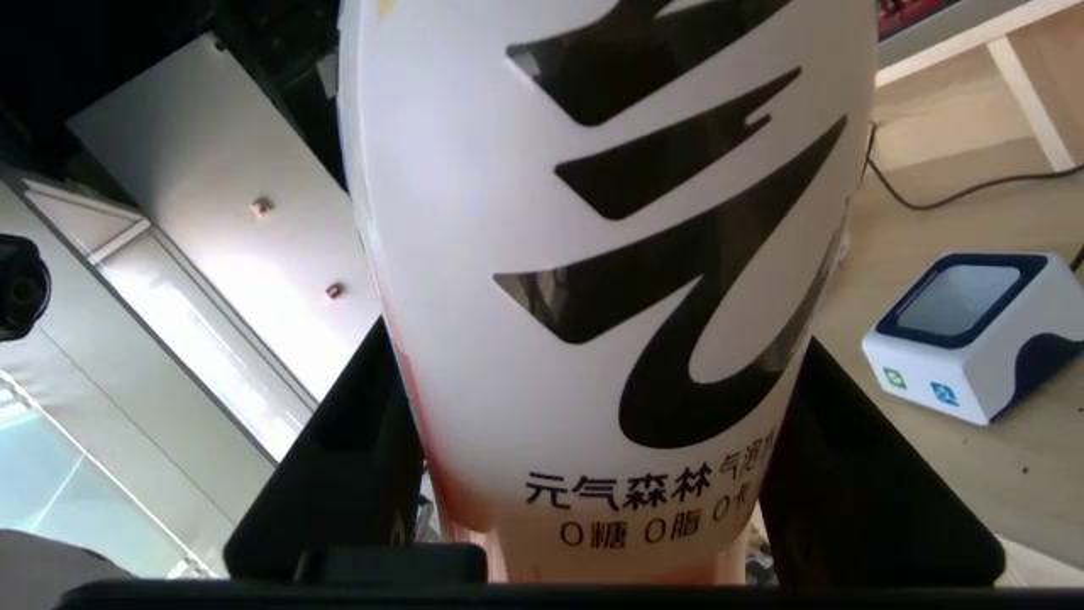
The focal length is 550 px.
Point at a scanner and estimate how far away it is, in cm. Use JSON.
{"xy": [971, 360], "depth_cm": 33.5}
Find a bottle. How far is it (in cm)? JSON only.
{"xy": [591, 202], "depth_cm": 5.4}
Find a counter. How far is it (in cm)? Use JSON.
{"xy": [1017, 238], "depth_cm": 52.3}
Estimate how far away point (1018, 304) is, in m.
0.336
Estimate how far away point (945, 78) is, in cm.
62.6
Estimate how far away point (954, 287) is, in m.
0.393
